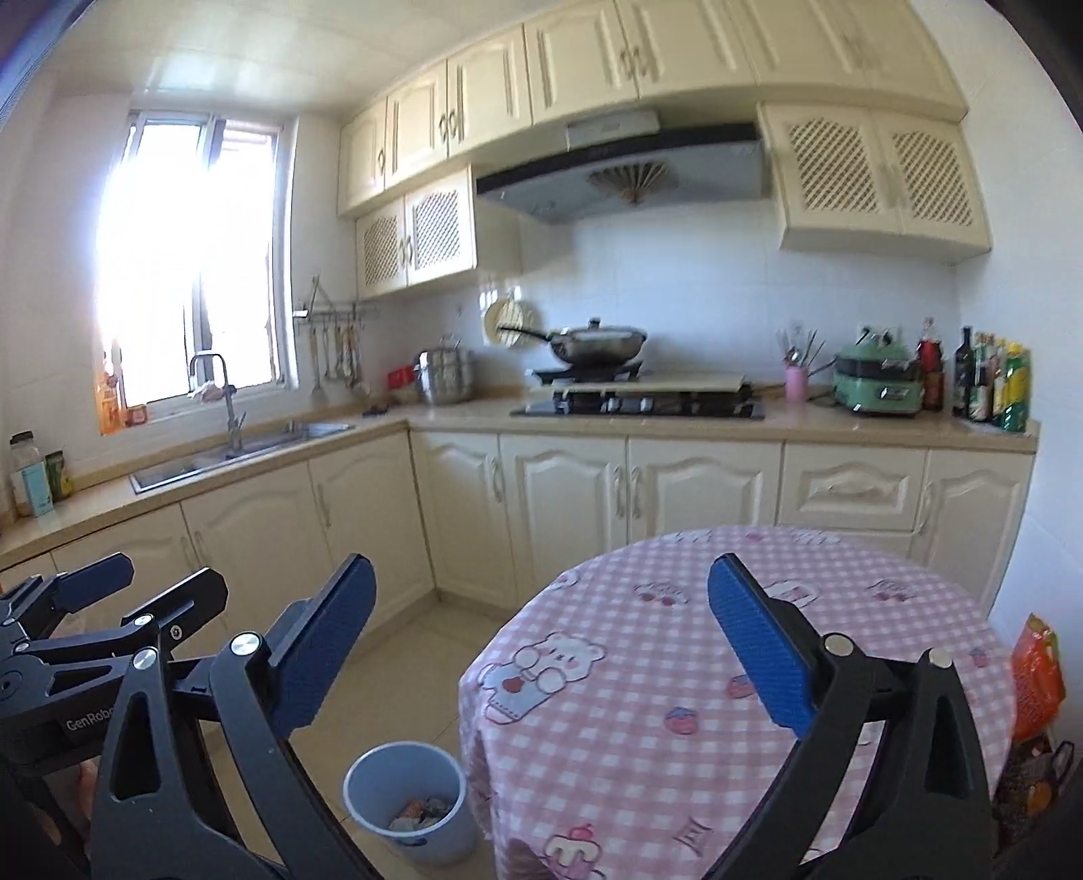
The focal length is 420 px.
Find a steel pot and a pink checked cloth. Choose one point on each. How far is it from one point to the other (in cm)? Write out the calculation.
Steel pot: at (441, 371), depth ≈ 171.5 cm
Pink checked cloth: at (622, 746), depth ≈ 24.9 cm
Offset across the image ≈ 70.9 cm
Depth offset = 171.5 − 24.9 = 146.6 cm
Straight-line distance = √(offset across the image² + depth offset²) = √(70.9² + 146.6²) = 162.8 cm
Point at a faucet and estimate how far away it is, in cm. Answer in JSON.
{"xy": [235, 423], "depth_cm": 121.9}
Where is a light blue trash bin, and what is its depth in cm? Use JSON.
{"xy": [392, 774], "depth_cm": 64.2}
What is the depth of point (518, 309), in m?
1.726
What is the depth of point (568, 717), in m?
0.287
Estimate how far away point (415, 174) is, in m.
1.386
